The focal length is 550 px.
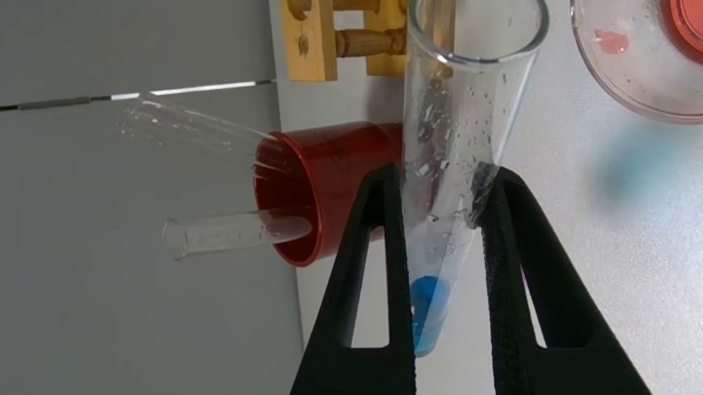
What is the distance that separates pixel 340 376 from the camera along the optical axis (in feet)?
0.26

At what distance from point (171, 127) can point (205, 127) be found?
0.092 feet

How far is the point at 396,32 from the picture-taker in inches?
12.11

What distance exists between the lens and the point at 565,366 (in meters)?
0.08

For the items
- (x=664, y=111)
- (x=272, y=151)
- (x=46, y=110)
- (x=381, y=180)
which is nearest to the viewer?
(x=381, y=180)

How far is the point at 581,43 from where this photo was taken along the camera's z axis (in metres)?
0.20

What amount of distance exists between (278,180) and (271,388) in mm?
299

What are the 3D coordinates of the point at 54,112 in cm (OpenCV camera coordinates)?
(-21.6, -6.2, 41.4)

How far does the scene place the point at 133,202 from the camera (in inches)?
18.01

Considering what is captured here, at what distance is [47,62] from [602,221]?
385mm

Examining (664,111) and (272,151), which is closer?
(664,111)

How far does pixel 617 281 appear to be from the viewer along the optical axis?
255 mm

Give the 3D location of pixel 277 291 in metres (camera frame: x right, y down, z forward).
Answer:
(-0.072, 0.094, 0.550)

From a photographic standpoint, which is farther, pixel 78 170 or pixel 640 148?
pixel 78 170

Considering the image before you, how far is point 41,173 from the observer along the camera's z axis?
0.42 m

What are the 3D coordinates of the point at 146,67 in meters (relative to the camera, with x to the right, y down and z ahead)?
(-0.160, -0.102, 0.441)

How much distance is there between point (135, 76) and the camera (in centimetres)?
43.8

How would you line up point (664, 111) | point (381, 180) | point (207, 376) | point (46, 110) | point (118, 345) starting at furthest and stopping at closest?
point (207, 376) > point (118, 345) > point (46, 110) > point (664, 111) > point (381, 180)

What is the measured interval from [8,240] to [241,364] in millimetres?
232

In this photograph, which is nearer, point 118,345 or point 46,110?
point 46,110

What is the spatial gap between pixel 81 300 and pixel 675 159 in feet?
1.42

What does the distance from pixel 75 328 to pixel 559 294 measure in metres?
0.45

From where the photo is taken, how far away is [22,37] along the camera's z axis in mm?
393
